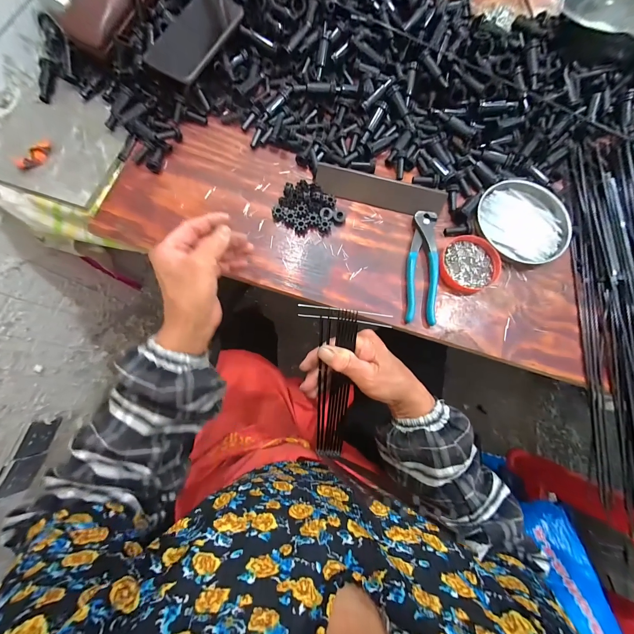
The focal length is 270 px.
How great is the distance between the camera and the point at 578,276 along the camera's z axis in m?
0.396

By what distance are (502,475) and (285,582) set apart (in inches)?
42.38

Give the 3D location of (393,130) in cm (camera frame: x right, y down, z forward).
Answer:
(12.3, -29.7, 43.4)

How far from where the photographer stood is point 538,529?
0.687 m

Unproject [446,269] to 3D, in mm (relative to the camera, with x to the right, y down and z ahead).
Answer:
(182, -67, 383)

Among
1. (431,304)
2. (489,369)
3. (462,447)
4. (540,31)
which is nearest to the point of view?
(462,447)

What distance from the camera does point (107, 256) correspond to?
0.579m

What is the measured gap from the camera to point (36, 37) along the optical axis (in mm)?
446

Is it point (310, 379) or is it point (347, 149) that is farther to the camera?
point (347, 149)

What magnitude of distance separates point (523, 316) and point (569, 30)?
58.2cm

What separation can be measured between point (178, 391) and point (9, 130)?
0.545 metres

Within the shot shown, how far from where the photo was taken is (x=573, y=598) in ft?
1.923

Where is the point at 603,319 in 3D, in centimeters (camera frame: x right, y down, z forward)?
(39.7, 0.3, 37.6)

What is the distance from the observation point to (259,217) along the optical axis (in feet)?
1.306

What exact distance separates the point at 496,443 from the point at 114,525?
1.279m

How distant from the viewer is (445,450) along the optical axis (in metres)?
0.282

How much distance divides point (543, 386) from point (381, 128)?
1272 millimetres

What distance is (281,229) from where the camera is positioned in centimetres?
39.6

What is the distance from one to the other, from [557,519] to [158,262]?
105.7 cm

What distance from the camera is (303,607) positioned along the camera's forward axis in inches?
6.32

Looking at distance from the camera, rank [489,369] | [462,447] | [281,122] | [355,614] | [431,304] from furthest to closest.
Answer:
[489,369], [281,122], [431,304], [462,447], [355,614]

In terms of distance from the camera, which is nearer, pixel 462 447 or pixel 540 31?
pixel 462 447

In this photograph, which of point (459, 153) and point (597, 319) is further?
point (459, 153)
